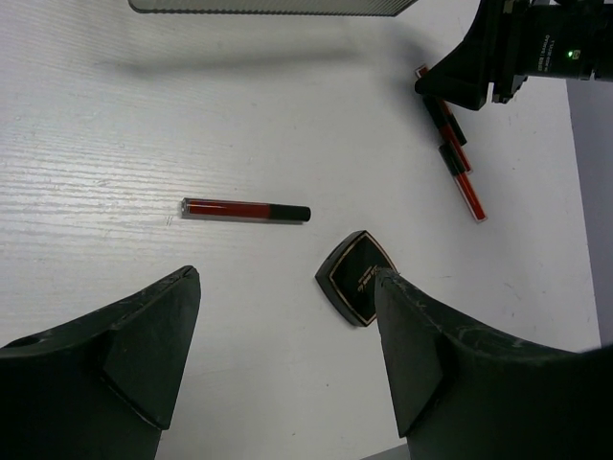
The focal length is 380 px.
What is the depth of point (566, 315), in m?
0.535
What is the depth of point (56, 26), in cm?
24.4
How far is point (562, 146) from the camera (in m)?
0.594
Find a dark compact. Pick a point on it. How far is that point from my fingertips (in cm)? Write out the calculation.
Where the fingertips would meet: at (285, 276), depth ≈ 14.9 cm
Dark compact: at (346, 277), depth ≈ 31.8 cm
Ahead = object depth - fingertip depth = 31.8 - 14.9 = 16.9 cm
Right of the fingertips ≈ 4.5 cm
Down from the fingertips ≈ 2.0 cm
Distance = sqrt(ahead^2 + right^2 + down^2) = sqrt(16.9^2 + 4.5^2 + 2.0^2) = 17.6 cm
